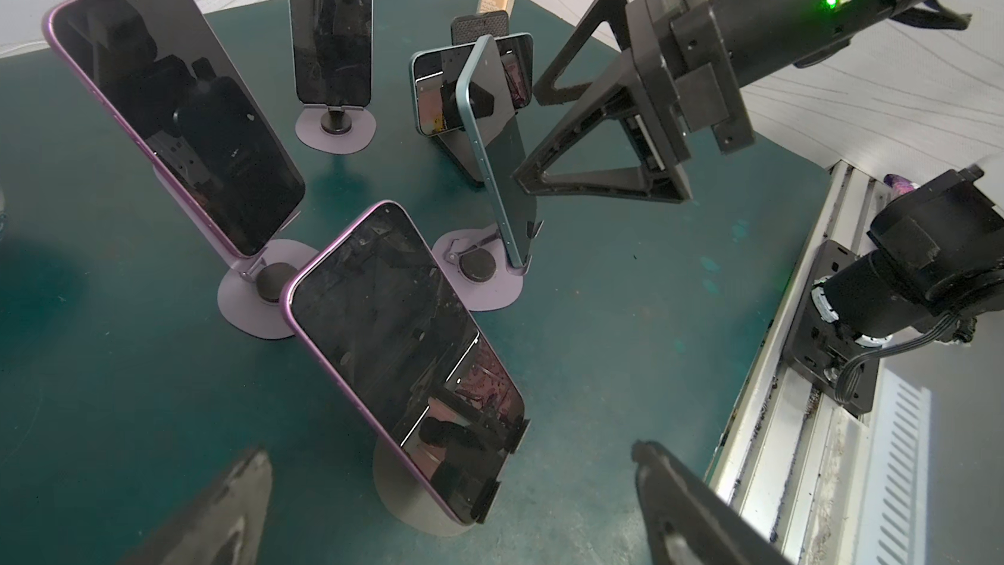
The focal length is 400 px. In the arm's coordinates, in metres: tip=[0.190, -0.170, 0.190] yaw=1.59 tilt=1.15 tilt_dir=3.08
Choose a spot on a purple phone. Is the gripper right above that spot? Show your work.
Purple phone: at (377, 312)
Spot straight below the gripper: (394, 540)
Offset right in the picture ≈ -0.022 m
Offset up in the picture ≈ 0.067 m
Picture right, in the arm's axes = (cos(yaw), sin(yaw)) = (cos(1.59), sin(1.59)) = (-0.019, 1.000)
Picture up, in the arm's axes = (-sin(yaw), cos(yaw)) = (-1.000, -0.019)
Move = offset right · picture right + offset up · picture up = -0.022 · (-0.019, 1.000) + 0.067 · (-1.000, -0.019) = (-0.067, -0.023) m
Goal = tip + move = (0.190, -0.170) + (-0.067, -0.023) = (0.123, -0.193) m
Distance to move = √((-0.067)² + (-0.023)²) = 0.071 m
Lined up (within 0.02 m)? 0.071 ≥ 0.02, so no
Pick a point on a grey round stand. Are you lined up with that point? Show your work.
Grey round stand: at (345, 144)
Spot straight below the gripper: (394, 540)
Offset right in the picture ≈ -0.078 m
Offset up in the picture ≈ 0.327 m
Picture right, in the arm's axes = (cos(yaw), sin(yaw)) = (cos(1.59), sin(1.59)) = (-0.019, 1.000)
Picture up, in the arm's axes = (-sin(yaw), cos(yaw)) = (-1.000, -0.019)
Move = offset right · picture right + offset up · picture up = -0.078 · (-0.019, 1.000) + 0.327 · (-1.000, -0.019) = (-0.326, -0.084) m
Goal = tip + move = (0.190, -0.170) + (-0.326, -0.084) = (-0.136, -0.254) m
Distance to move = √((-0.326)² + (-0.084)²) = 0.337 m
Lined up (within 0.02 m)? 0.337 ≥ 0.02, so no
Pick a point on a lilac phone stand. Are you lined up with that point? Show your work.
Lilac phone stand: at (408, 501)
Spot straight below the gripper: (394, 540)
Offset right in the picture ≈ 0.007 m
Offset up in the picture ≈ 0.019 m
Picture right, in the arm's axes = (cos(yaw), sin(yaw)) = (cos(1.59), sin(1.59)) = (-0.019, 1.000)
Picture up, in the arm's axes = (-sin(yaw), cos(yaw)) = (-1.000, -0.019)
Move = offset right · picture right + offset up · picture up = 0.007 · (-0.019, 1.000) + 0.019 · (-1.000, -0.019) = (-0.019, 0.007) m
Goal = tip + move = (0.190, -0.170) + (-0.019, 0.007) = (0.171, -0.163) m
Distance to move = √((-0.019)² + 0.007²) = 0.02025 m
Lined up (within 0.02 m)? 0.02025 ≥ 0.02, so no
